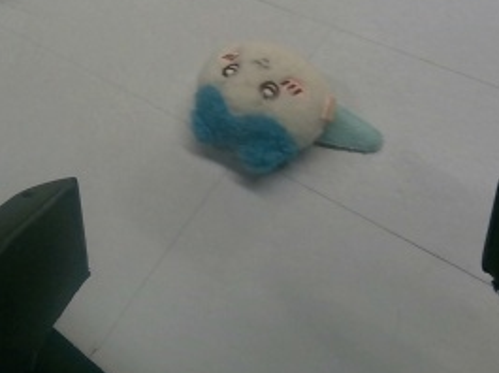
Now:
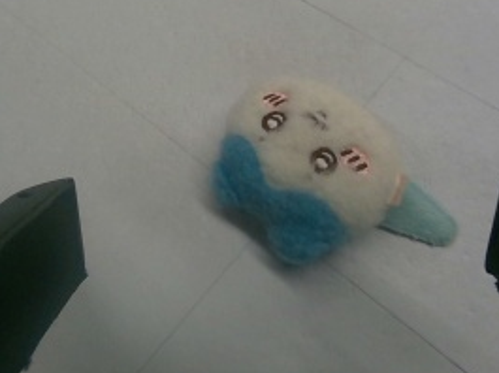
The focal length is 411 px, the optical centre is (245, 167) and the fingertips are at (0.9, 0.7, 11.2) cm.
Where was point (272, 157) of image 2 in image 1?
[231, 92]
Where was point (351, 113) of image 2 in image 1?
[286, 57]
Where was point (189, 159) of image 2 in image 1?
[172, 119]
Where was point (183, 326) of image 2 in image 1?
[175, 246]
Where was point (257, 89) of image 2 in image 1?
[217, 53]
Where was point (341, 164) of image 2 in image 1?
[283, 91]
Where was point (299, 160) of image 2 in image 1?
[251, 92]
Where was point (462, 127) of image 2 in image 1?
[380, 68]
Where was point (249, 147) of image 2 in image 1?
[215, 91]
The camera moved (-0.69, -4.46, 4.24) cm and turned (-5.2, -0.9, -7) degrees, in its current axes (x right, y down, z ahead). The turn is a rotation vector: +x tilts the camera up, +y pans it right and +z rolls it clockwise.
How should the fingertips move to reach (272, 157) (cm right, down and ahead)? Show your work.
Same point in image 1: (231, 92)
Lens distortion: small
Without the rotation = (231, 92) rotated by (5.2, 0.9, 7) degrees = (249, 52)
Parallax in y = 52 − 157 = -105 px
Pixels from centre = 52 − 167 = -115 px
Depth = (focal length × move down − pixels from centre × move ahead) ÷ parallax = (411 × (-4.46) − (-115) × 4.24) ÷ (-105) = (-1833.06 − (-487.6)) ÷ (-105) = -1345.46 ÷ (-105) = 12.8 cm
Right of the camera = (x − centre x) × depth ÷ focal length = (272 − 245) × 12.8 ÷ 411 = 0.8 cm
Down from the camera = (y − centre y) × depth ÷ focal length = (157 − 167) × 12.8 ÷ 411 = -0.3 cm
From the fingertips = (right, down, depth) − fingertips = (0.8, -0.3, 12.8) − (0.9, 0.7, 11.2) = (-0.1, -1.0, 1.6) cm
Between the fingers? no
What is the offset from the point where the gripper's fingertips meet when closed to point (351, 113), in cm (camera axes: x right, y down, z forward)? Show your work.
Same point in image 1: (286, 57)
Lens distortion: small
Without the rotation = (286, 57) rotated by (5.2, 0.9, 7) degrees = (310, 22)
Parallax in y = 22 − 113 = -91 px
Pixels from centre = 22 − 167 = -145 px
Depth = (focal length × move down − pixels from centre × move ahead) ÷ parallax = (411 × (-4.46) − (-145) × 4.24) ÷ (-91) = (-1833.06 − (-614.8)) ÷ (-91) = -1218.26 ÷ (-91) = 13.4 cm
Right of the camera = (x − centre x) × depth ÷ focal length = (351 − 245) × 13.4 ÷ 411 = 3.5 cm
Down from the camera = (y − centre y) × depth ÷ focal length = (113 − 167) × 13.4 ÷ 411 = -1.8 cm
From the fingertips = (right, down, depth) − fingertips = (3.5, -1.8, 13.4) − (0.9, 0.7, 11.2) = (2.6, -2.5, 2.2) cm
Between the fingers? no
